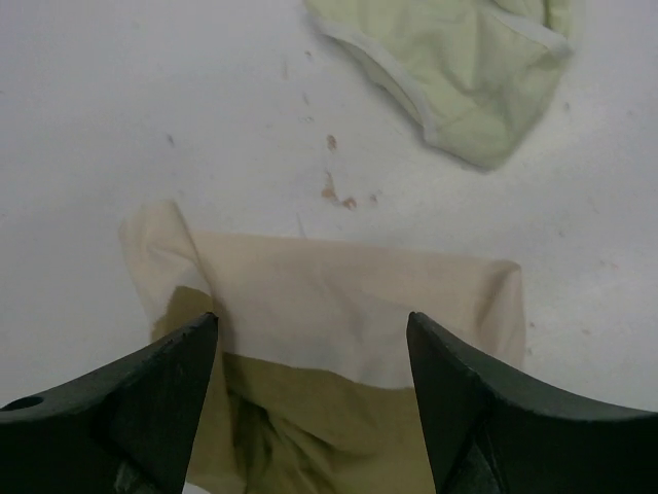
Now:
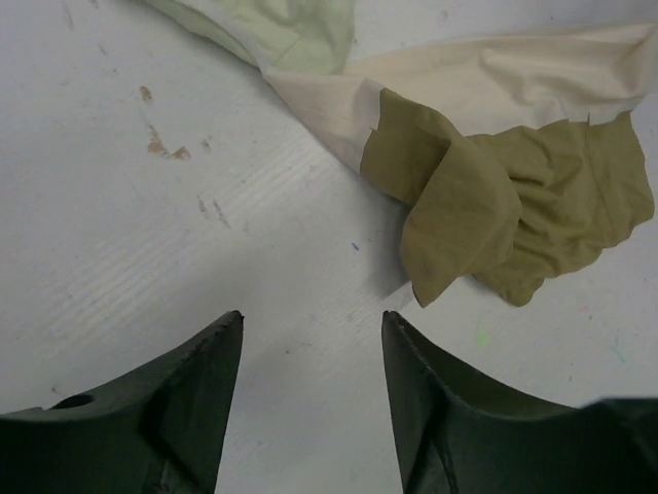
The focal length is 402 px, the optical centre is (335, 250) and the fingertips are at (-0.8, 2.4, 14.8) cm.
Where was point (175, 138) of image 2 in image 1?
[347, 187]
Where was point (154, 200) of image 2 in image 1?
[316, 241]
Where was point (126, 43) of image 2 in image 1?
[326, 94]
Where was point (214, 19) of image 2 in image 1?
[393, 76]
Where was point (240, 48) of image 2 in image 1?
[413, 109]
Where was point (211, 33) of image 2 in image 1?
[392, 89]
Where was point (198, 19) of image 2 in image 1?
[383, 74]
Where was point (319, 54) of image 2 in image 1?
[491, 129]
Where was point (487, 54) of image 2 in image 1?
out of view
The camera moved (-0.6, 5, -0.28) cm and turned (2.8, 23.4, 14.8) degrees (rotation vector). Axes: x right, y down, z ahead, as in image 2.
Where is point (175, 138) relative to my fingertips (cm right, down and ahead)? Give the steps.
Match in image 1: (347, 187)
Lens distortion: small
With the camera's turn undone = (347, 187) rotated by (-2.8, -23.4, -14.8) degrees = (162, 224)
Shift in y = 224 - 138 = 86 px
Pixels from centre = 224 - 250 = -26 px
Depth = (focal length * move down - pixels from centre * move ahead) / shift = (402 * 5 - (-26) * (-0.28)) / 86 = (2010 - 7.28) / 86 = 2002.72 / 86 = 23.3 cm
Right of the camera = (x - centre x) * depth / focal length = (175 - 335) * 23.3 / 402 = -9.3 cm
Down from the camera = (y - centre y) * depth / focal length = (138 - 250) * 23.3 / 402 = -6.5 cm
From the fingertips = (right, down, depth) - fingertips = (-9.3, -6.5, 23.3) - (-0.8, 2.4, 14.8) = (-8.5, -8.9, 8.5) cm
Between the fingers? no
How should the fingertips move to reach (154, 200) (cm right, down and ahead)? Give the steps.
Match in image 1: (316, 241)
Lens distortion: small
With the camera's turn undone = (316, 241) rotated by (-2.8, -23.4, -14.8) degrees = (141, 290)
Shift in y = 290 - 200 = 90 px
Pixels from centre = 290 - 250 = 40 px
Depth = (focal length * move down - pixels from centre * move ahead) / shift = (402 * 5 - 40 * (-0.28)) / 90 = (2010 - (-11.2)) / 90 = 2021.2 / 90 = 22.5 cm
Right of the camera = (x - centre x) * depth / focal length = (154 - 335) * 22.5 / 402 = -10.1 cm
Down from the camera = (y - centre y) * depth / focal length = (200 - 250) * 22.5 / 402 = -2.8 cm
From the fingertips = (right, down, depth) - fingertips = (-10.1, -2.8, 22.5) - (-0.8, 2.4, 14.8) = (-9.3, -5.2, 7.7) cm
Between the fingers? no
